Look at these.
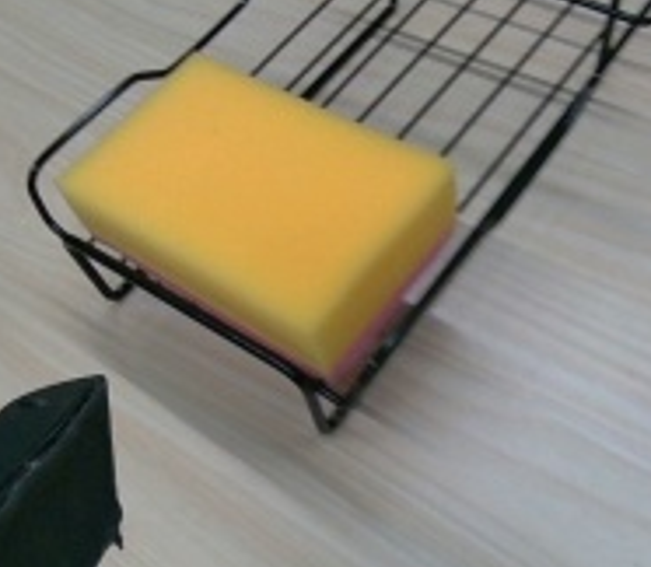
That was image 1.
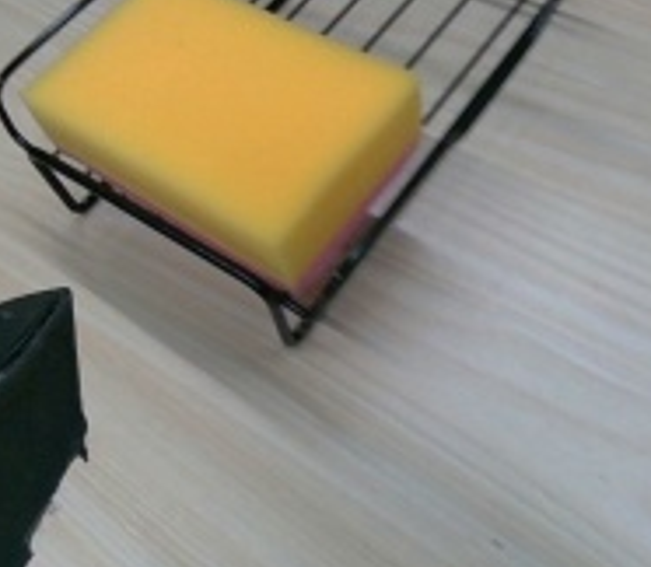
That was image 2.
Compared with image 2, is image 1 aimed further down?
no
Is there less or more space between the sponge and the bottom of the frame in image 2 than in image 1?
more
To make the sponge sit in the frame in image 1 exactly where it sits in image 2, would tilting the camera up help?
no
